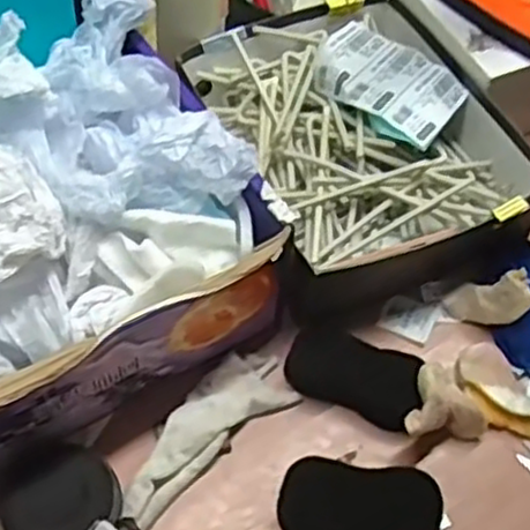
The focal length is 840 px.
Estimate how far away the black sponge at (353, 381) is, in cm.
74.3
